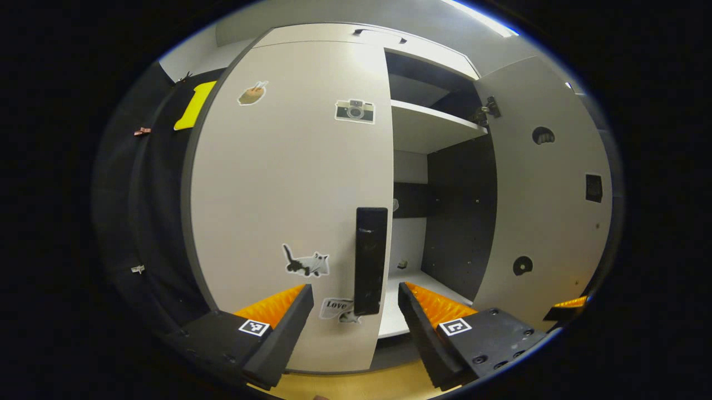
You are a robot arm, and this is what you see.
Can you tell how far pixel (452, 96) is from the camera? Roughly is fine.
Pixel (452, 96) sits about 32cm away.
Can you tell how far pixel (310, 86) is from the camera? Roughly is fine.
Pixel (310, 86) sits about 17cm away.
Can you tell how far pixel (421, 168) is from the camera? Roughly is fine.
Pixel (421, 168) sits about 50cm away.
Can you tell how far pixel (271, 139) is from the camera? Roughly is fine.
Pixel (271, 139) sits about 17cm away.
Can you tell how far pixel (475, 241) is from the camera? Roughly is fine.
Pixel (475, 241) sits about 31cm away.
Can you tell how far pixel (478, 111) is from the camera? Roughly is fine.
Pixel (478, 111) sits about 26cm away.
